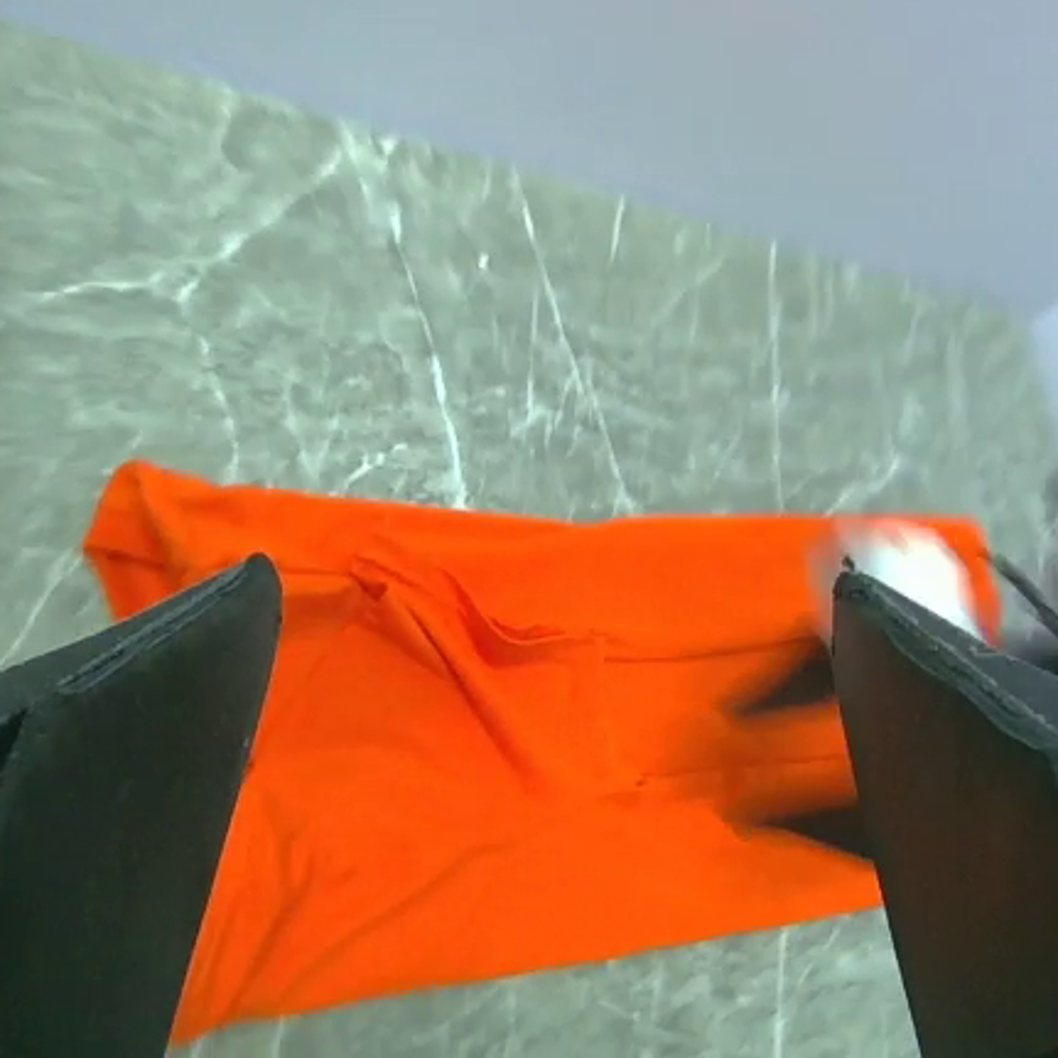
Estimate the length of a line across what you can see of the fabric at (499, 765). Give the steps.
Actual size ≈ 22.8 cm
Edges: (453, 512), (536, 969)
Size in pixels = √((536 − 453)² + (969 − 512)²) = 464 px
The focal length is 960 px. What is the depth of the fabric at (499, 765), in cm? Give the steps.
Depth = focal length × actual size ÷ size in pixels = 960 × 22.8 ÷ 464 = 47.2 cm
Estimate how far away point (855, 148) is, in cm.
70.9
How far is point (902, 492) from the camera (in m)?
0.749
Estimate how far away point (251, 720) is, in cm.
14.0
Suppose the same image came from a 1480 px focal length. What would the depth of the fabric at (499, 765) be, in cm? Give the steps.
Depth = focal length × actual size ÷ size in pixels = 1480 × 22.8 ÷ 464 = 72.7 cm
